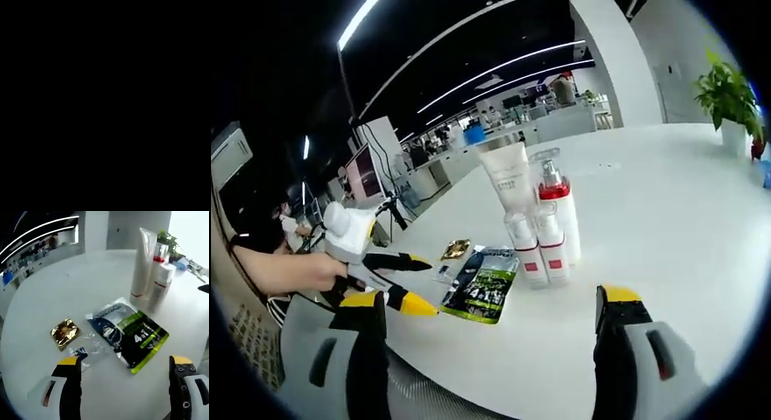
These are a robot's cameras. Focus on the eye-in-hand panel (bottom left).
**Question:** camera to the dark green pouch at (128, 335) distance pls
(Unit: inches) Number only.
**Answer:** 6.8

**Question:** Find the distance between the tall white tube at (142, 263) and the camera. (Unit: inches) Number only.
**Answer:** 5.8

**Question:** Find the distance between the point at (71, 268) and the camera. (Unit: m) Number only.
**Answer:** 0.492

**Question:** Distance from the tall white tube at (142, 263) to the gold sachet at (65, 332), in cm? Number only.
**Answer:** 21.4

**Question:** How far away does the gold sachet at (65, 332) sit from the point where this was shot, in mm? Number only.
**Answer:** 191

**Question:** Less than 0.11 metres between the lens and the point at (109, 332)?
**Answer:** no

